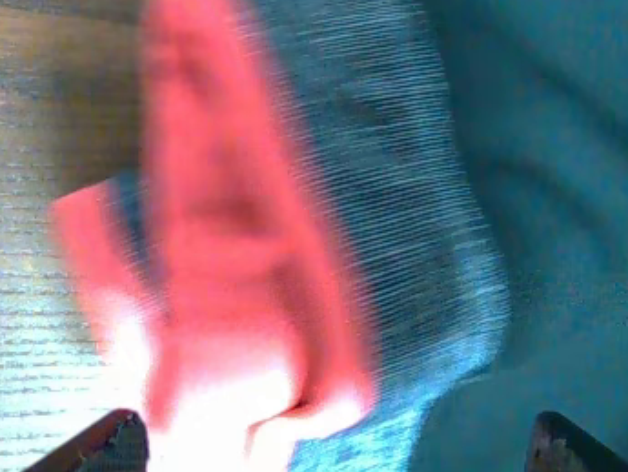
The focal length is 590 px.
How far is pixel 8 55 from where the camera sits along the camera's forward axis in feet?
0.446

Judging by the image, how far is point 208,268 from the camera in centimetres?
12.4

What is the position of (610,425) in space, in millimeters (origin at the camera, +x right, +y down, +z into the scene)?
(95, 61, 186)

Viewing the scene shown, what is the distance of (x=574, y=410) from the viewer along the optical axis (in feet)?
0.598

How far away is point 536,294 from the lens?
16.7 cm

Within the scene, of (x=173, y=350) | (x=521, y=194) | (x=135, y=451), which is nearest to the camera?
(x=135, y=451)

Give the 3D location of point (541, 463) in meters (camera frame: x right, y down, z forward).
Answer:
(0.034, 0.034, 0.088)

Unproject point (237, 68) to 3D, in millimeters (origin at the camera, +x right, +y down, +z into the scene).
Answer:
(-16, -34, 122)

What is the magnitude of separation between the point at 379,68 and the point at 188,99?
4.7cm

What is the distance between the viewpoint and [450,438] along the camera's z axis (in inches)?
6.74

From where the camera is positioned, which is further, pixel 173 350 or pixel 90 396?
pixel 90 396

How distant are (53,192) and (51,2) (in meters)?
0.044

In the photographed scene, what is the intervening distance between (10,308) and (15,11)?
69 mm

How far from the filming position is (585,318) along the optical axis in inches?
6.96

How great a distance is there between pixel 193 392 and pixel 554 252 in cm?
10.8

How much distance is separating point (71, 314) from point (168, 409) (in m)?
0.041

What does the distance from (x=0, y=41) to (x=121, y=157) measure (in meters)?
0.037

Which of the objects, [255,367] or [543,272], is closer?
[255,367]

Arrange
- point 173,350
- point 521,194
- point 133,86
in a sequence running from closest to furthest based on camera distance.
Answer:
1. point 173,350
2. point 133,86
3. point 521,194

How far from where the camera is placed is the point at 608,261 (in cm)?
17.4

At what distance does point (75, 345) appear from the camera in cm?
14.6

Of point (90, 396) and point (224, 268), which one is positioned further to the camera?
point (90, 396)

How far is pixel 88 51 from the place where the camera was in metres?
0.139
